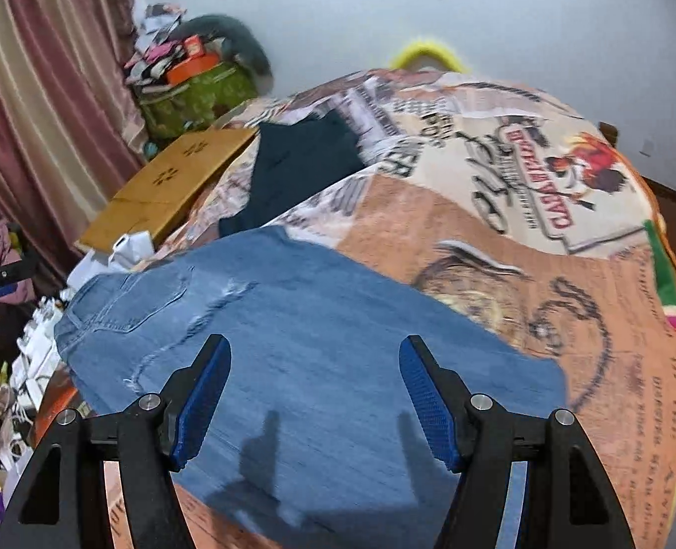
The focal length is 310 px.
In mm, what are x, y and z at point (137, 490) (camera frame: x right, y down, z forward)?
(-39, 45, 41)

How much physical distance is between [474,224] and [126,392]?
1.281 ft

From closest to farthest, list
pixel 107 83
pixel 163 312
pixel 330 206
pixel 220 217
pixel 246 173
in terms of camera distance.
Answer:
pixel 163 312 < pixel 330 206 < pixel 220 217 < pixel 246 173 < pixel 107 83

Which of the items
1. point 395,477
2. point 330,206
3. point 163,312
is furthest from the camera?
point 330,206

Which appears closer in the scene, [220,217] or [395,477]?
[395,477]

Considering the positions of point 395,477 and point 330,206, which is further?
point 330,206

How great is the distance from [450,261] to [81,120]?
1797 millimetres

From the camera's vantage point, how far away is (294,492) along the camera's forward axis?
5.33 inches

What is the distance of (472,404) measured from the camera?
0.074 meters

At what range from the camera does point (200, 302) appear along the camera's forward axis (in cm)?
25.8

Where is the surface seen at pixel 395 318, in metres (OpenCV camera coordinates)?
(0.046, 0.035, 0.241)

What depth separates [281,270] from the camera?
28.2cm

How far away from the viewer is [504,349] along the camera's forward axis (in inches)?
8.29

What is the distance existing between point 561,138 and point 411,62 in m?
1.059

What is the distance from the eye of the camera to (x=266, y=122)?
565 mm

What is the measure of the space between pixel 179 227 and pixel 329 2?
131.6 centimetres

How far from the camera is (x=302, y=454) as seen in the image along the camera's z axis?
0.507ft

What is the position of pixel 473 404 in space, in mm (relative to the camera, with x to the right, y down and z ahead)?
(38, 36, 74)

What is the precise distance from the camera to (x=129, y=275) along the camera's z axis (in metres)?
0.343

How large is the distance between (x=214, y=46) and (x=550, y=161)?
1595mm

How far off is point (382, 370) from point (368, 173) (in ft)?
0.809

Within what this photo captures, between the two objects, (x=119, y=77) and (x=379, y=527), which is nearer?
(x=379, y=527)

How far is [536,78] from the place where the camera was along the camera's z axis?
98.7cm
